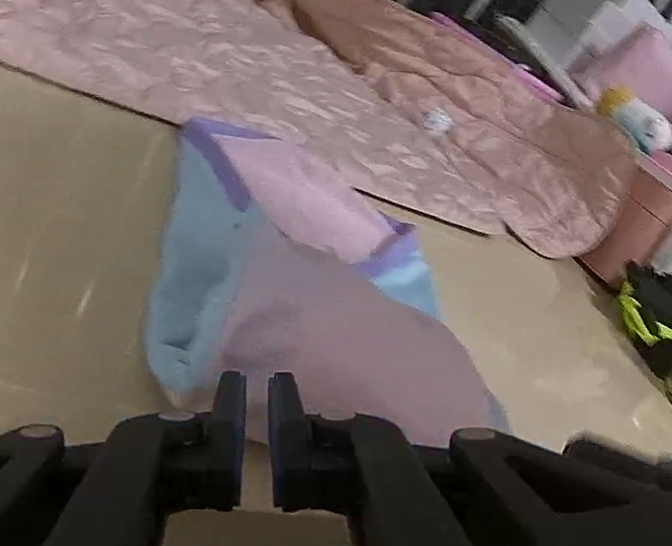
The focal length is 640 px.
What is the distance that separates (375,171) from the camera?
1.697 ft

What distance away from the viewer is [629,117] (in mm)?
766

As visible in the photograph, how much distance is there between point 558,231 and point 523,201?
0.059 metres

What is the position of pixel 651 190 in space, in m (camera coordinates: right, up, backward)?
(0.365, 0.088, -0.671)

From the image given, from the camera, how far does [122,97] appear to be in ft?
1.193

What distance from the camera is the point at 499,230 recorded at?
1.951 ft

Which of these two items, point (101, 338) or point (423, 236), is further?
point (423, 236)

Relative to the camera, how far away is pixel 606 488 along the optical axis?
3.02 inches

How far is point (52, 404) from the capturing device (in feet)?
0.585

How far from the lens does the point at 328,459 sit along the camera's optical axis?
3.85 inches

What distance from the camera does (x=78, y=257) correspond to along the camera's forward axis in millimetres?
238

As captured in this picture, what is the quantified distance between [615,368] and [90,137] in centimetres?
44.0

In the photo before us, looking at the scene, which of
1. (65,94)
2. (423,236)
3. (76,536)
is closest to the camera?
(76,536)

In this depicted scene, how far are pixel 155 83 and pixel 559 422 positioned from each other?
33.4 centimetres

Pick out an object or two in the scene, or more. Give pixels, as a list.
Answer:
- pink quilted jacket [193,33]

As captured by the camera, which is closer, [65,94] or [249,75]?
[65,94]

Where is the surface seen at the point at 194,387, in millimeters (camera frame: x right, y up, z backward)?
(-42, -35, -188)

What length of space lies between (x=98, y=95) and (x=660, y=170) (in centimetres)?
61.4
